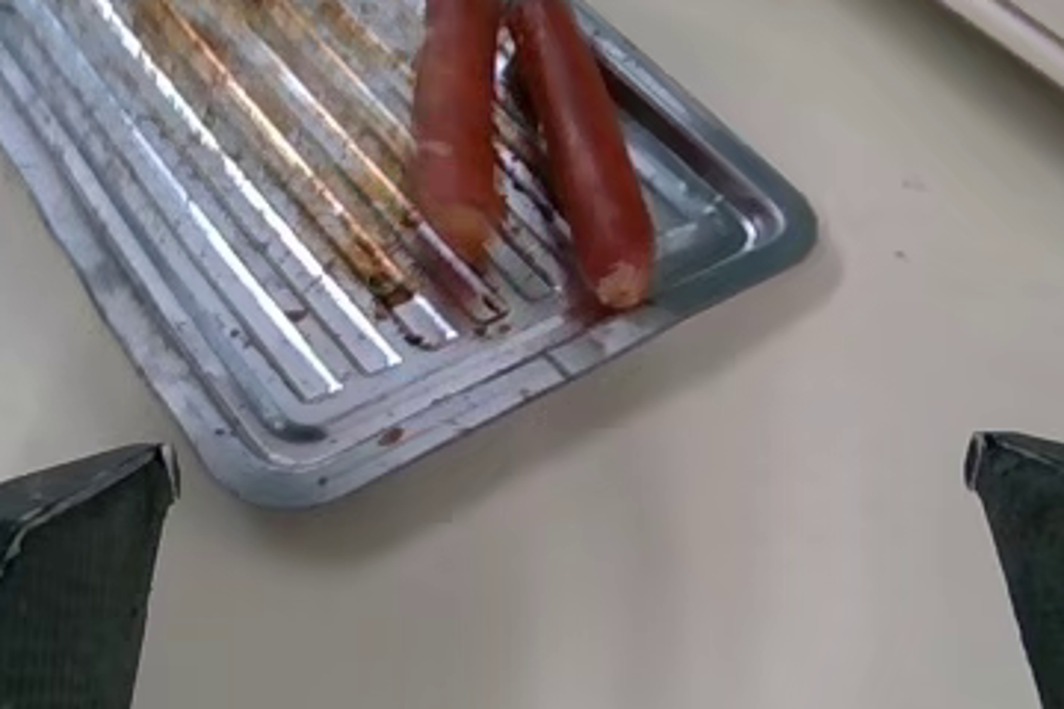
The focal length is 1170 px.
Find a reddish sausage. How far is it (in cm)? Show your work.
Position in the image: (589, 166)
Edge pixels: (547, 160), (623, 136)
Apparent size = √((623 - 547)² + (160 - 136)²) = 80 px
Actual size ≈ 1.7 cm
Depth = focal length · actual size / apparent size = 1170 · 1.7 / 80 = 24.9 cm
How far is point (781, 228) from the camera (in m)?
0.264
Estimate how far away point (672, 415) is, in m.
0.236
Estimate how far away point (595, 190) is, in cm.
23.9
